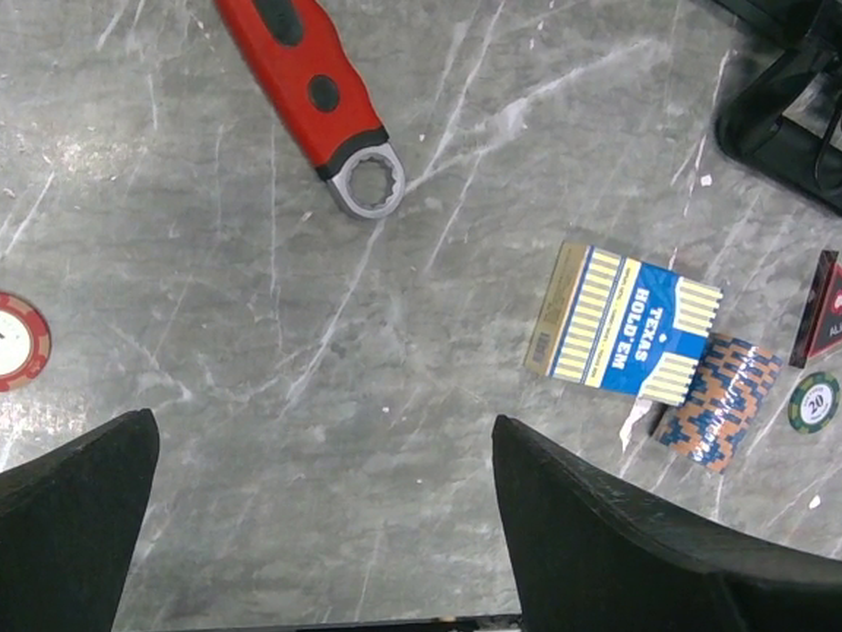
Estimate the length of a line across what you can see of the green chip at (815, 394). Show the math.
Actual span ~ 4.0 cm
Opposite edges: (806, 433), (821, 372)
Apparent span = sqrt((821 - 806)**2 + (433 - 372)**2) = 63 px
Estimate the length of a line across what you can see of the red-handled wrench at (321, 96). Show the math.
Actual span ~ 3.5 cm
Opposite edges: (283, 118), (359, 76)
Apparent span = sqrt((359 - 283)**2 + (118 - 76)**2) = 87 px
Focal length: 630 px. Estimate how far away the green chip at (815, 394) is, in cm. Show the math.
Distance = focal length * actual span / apparent span = 630 * 4.0 / 63 = 40.0 cm
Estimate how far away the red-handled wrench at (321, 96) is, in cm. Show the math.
Distance = focal length * actual span / apparent span = 630 * 3.5 / 87 = 25.3 cm
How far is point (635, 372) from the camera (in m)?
0.319
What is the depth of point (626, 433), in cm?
35.5
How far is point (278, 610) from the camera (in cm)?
31.5
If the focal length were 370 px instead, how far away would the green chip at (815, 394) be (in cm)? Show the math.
Distance = focal length * actual span / apparent span = 370 * 4.0 / 63 = 23.5 cm
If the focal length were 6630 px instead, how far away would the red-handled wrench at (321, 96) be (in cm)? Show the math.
Distance = focal length * actual span / apparent span = 6630 * 3.5 / 87 = 266.7 cm
